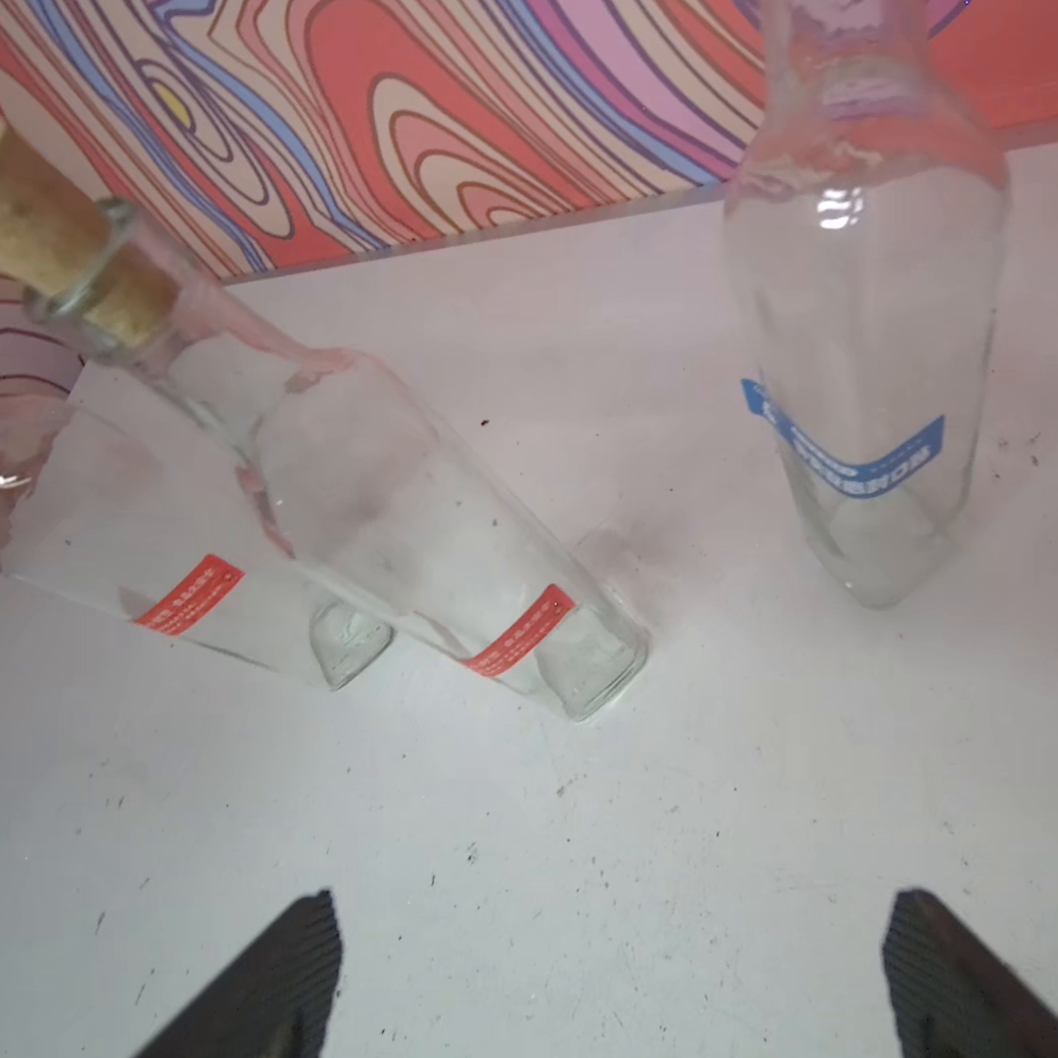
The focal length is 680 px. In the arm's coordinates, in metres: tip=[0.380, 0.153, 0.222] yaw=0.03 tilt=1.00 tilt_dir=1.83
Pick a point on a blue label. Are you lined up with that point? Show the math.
Blue label: pixel (895, 469)
Where the gripper would land, going straight down: (801, 939)
Gap right in the picture ≈ 0.057 m
Gap up in the picture ≈ 0.118 m
Picture right, in the arm's axes = (cos(yaw), sin(yaw)) = (cos(0.03), sin(0.03)) = (1.000, 0.030)
Picture up, in the arm's axes = (-sin(yaw), cos(yaw)) = (-0.030, 1.000)
Move = gap right × picture right + gap up × picture up = 0.057 × (1.000, 0.030) + 0.118 × (-0.030, 1.000) = (0.053, 0.120) m
New position = tip + move = (0.380, 0.153) + (0.053, 0.120) = (0.433, 0.273) m
Length of the move = √(0.053² + 0.120²) = 0.131 m
Lined up (within 0.02 m)? 0.131 ≥ 0.02, so no
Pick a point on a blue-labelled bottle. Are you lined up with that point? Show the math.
Blue-labelled bottle: pixel (869, 304)
Where the gripper would land, going straight down: (801, 939)
Gap right in the picture ≈ 0.052 m
Gap up in the picture ≈ 0.124 m
Picture right, in the arm's axes = (cos(yaw), sin(yaw)) = (cos(0.03), sin(0.03)) = (1.000, 0.030)
Picture up, in the arm's axes = (-sin(yaw), cos(yaw)) = (-0.030, 1.000)
Move = gap right × picture right + gap up × picture up = 0.052 × (1.000, 0.030) + 0.124 × (-0.030, 1.000) = (0.048, 0.126) m
New position = tip + move = (0.380, 0.153) + (0.048, 0.126) = (0.428, 0.279) m
Length of the move = √(0.048² + 0.126²) = 0.135 m
Lined up (within 0.02 m)? 0.135 ≥ 0.02, so no
